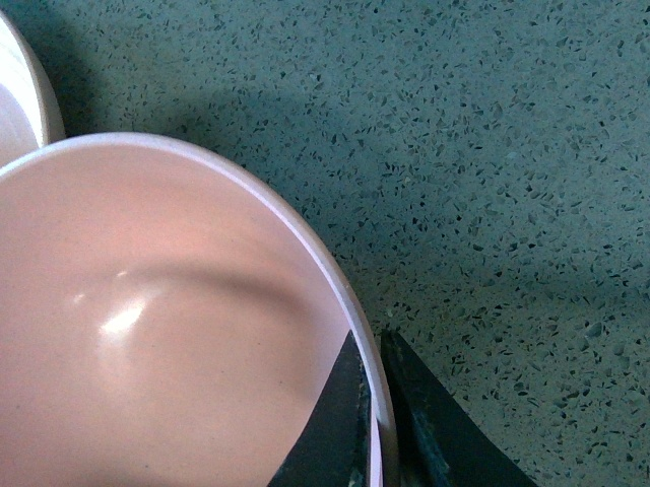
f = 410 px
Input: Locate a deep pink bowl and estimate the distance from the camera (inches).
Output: (153, 336), 5.4in
